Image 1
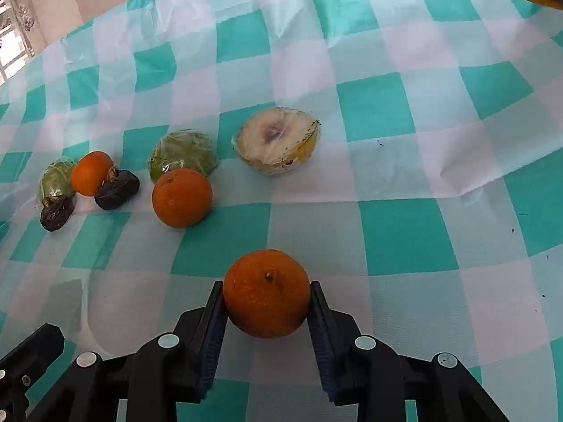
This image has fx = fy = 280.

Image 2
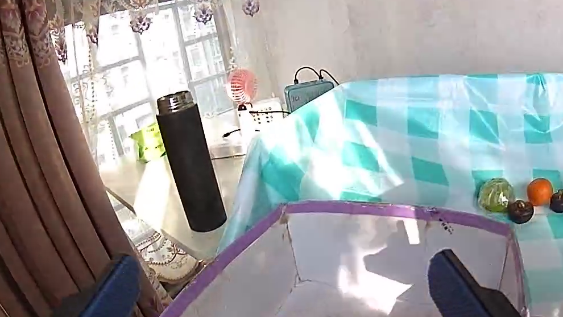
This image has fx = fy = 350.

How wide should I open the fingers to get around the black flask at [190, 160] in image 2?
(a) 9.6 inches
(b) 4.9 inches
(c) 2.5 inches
(c) 2.5 inches
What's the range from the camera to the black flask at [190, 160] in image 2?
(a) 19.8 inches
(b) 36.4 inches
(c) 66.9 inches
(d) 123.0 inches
(a) 19.8 inches
